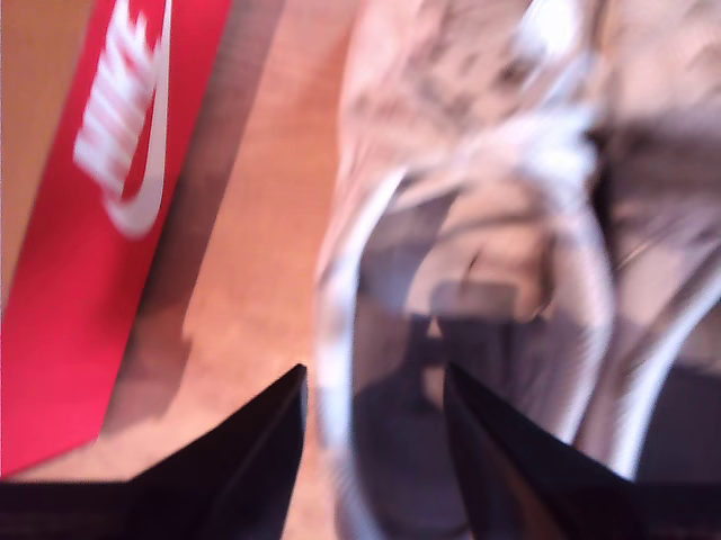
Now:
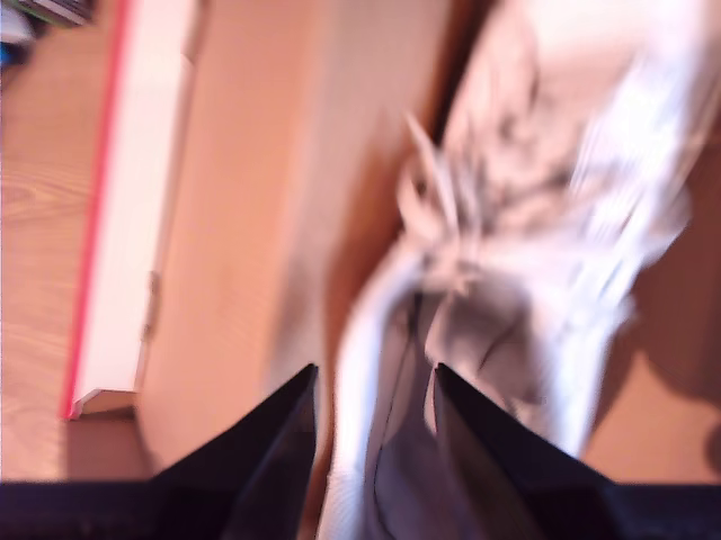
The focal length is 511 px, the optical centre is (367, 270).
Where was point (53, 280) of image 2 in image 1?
out of view
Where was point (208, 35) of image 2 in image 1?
out of view
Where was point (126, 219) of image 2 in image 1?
out of view
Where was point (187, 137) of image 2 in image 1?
out of view
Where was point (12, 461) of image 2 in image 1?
out of view
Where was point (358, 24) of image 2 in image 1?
out of view
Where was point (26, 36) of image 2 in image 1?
out of view
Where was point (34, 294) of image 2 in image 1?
out of view
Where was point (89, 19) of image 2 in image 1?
out of view
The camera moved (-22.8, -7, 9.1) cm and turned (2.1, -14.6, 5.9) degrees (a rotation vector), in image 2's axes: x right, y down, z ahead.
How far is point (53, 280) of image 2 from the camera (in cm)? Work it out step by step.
Same point in image 1: out of view, so can't triangulate
Depth ≈ 40.3 cm
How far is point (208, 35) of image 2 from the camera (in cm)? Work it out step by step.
Same point in image 1: out of view, so can't triangulate
Depth ≈ 30.8 cm
